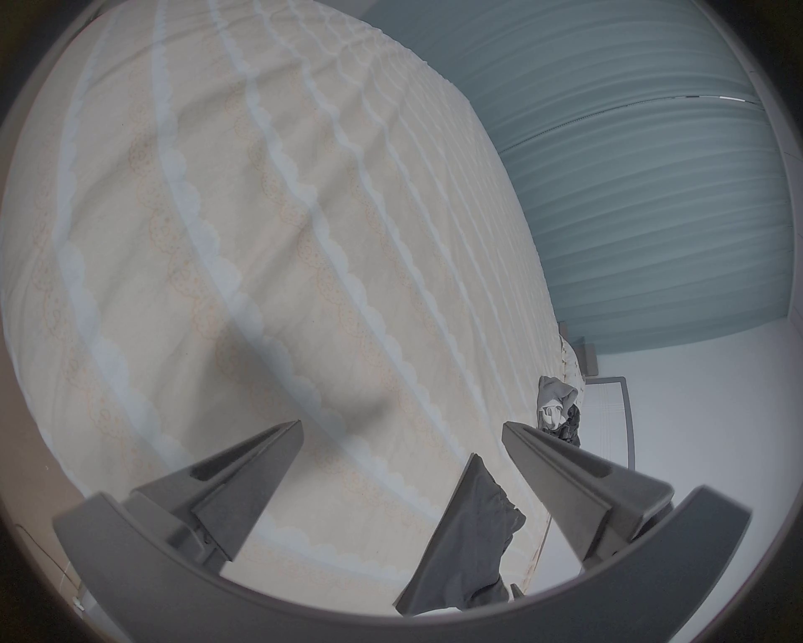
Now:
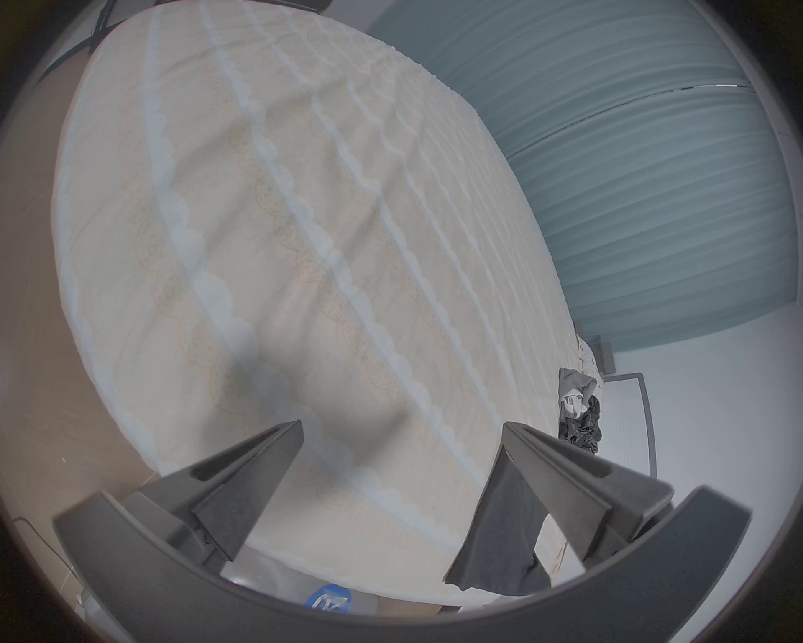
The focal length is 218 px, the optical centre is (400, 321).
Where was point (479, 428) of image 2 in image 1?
[434, 465]
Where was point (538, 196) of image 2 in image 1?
[530, 193]
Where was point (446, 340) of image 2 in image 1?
[393, 378]
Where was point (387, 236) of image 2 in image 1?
[318, 259]
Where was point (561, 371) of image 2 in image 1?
[541, 379]
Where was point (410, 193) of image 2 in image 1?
[361, 197]
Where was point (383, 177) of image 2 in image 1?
[323, 180]
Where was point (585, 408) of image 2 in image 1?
[563, 419]
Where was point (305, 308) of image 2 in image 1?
[202, 368]
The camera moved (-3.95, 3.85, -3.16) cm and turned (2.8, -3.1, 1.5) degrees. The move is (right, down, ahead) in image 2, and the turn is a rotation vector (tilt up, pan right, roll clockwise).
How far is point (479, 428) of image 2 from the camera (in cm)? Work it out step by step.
In image 1: (434, 465)
Lens distortion: too large to triangulate
Estimated depth ≈ 22.4 cm
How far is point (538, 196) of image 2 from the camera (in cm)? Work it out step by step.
In image 1: (530, 193)
Lens distortion: too large to triangulate
Estimated depth ≈ 116.8 cm
